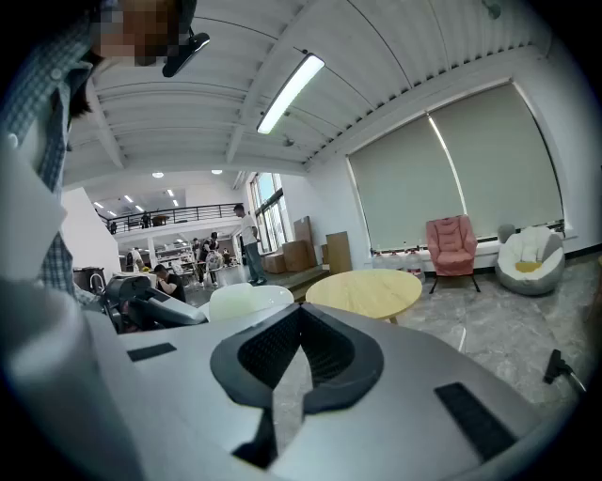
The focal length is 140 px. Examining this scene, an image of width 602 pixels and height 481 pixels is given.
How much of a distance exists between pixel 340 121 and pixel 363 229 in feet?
6.606

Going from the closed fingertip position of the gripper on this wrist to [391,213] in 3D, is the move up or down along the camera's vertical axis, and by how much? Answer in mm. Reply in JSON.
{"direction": "up", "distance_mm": 434}

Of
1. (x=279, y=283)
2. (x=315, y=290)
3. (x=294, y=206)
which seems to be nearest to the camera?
(x=315, y=290)

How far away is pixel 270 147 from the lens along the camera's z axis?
2469 mm

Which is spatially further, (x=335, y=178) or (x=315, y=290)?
(x=335, y=178)

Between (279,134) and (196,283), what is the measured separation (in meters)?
4.027

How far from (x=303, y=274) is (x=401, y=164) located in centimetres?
273.5

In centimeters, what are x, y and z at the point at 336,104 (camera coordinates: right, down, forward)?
(52.1, -196.1, 164.6)

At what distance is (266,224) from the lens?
5778mm

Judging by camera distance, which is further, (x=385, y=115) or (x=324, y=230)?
(x=324, y=230)

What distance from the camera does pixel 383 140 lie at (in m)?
2.028

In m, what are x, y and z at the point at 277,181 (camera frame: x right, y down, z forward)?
(-0.845, -1.967, 4.942)

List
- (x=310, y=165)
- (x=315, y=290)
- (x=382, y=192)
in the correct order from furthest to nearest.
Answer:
(x=310, y=165) → (x=382, y=192) → (x=315, y=290)

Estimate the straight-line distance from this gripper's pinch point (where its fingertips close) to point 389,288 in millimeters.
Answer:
630

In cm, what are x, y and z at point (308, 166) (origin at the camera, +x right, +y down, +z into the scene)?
(16.7, -171.8, 332.4)

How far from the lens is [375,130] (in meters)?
1.992

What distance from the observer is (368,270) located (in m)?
0.896

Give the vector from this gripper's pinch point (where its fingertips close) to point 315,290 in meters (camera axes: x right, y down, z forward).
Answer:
(0.084, 0.245, 0.636)

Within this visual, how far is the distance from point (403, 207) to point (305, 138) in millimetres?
2145

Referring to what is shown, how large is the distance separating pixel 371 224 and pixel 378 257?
698 mm

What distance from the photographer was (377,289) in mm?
584

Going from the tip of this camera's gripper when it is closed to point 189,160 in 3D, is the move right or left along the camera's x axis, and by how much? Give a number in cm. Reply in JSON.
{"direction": "left", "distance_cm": 189.2}

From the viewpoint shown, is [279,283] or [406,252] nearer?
[406,252]

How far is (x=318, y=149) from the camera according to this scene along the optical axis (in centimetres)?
289.5

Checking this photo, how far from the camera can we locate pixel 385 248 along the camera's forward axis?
2353 millimetres

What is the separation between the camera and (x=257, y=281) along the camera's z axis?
279.4 centimetres

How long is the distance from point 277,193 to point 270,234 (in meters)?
1.723
